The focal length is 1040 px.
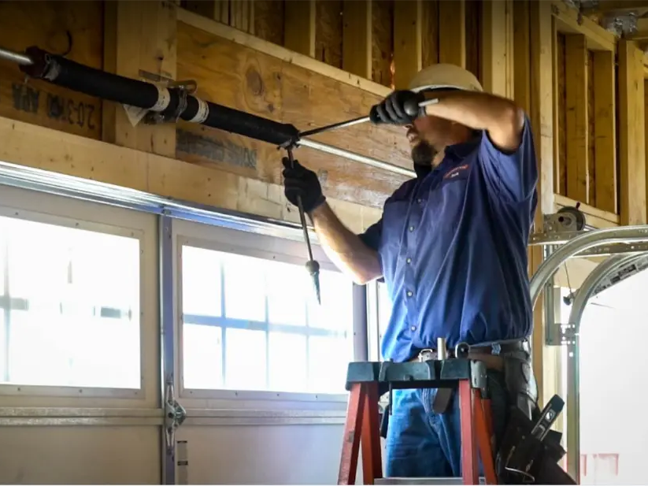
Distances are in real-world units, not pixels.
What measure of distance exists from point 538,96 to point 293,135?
1.96 meters

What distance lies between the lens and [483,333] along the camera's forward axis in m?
2.75

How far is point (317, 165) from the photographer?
372cm

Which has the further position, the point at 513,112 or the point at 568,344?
the point at 568,344

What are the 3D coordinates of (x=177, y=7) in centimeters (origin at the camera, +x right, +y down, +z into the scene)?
(-44, -71, 315)

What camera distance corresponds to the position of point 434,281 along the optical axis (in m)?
2.84

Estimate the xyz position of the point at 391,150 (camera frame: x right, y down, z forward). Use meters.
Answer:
(0.27, -0.36, 4.10)

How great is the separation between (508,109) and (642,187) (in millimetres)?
3537

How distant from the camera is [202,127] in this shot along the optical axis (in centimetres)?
324

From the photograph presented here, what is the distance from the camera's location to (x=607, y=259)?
3.99 m

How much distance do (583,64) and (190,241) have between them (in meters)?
3.01

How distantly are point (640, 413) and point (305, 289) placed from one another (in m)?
2.58

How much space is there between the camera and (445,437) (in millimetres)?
2704

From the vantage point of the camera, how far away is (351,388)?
2.62 metres

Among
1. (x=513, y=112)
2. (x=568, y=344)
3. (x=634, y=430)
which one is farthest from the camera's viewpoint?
(x=634, y=430)

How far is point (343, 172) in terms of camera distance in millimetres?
3844

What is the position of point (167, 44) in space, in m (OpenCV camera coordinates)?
(-0.47, -0.59, 3.11)

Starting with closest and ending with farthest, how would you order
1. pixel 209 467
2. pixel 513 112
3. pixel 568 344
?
1. pixel 513 112
2. pixel 209 467
3. pixel 568 344

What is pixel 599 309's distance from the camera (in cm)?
539

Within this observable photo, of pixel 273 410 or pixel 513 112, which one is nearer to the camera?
pixel 513 112

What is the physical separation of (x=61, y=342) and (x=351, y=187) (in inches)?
56.2

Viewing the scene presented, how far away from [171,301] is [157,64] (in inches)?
27.8

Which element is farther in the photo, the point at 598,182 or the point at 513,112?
the point at 598,182
